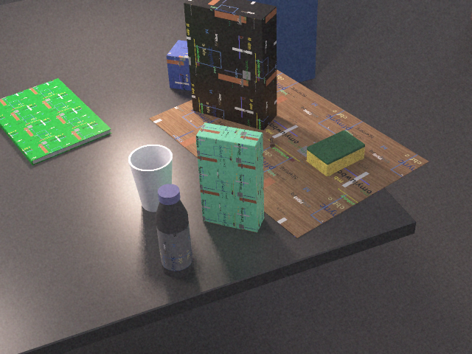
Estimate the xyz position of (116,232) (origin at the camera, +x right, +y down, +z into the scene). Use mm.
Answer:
(-188, 88, 1167)

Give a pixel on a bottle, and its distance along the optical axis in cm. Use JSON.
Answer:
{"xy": [173, 233], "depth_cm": 103.0}

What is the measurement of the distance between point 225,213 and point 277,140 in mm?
245

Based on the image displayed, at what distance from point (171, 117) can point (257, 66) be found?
21.9 cm

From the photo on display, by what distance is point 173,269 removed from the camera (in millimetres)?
1075

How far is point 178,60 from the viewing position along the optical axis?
1448mm

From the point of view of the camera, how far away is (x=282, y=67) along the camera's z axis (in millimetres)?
2725

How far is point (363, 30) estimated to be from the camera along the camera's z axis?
3107mm

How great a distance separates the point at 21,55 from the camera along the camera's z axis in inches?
64.06

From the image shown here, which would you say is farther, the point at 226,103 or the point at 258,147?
the point at 226,103

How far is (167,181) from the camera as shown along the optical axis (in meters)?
1.172

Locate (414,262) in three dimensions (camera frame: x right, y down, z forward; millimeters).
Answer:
(493, 238, 2044)

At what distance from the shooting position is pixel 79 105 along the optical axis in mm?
1443

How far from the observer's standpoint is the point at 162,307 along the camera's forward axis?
1.046 metres

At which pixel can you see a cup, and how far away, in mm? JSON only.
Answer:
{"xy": [150, 177], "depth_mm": 1146}

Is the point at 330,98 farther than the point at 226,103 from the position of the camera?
Yes

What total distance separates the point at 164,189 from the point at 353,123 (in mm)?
496

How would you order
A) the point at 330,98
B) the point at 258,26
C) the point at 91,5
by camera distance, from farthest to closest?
1. the point at 330,98
2. the point at 91,5
3. the point at 258,26

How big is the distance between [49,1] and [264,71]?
0.786 meters
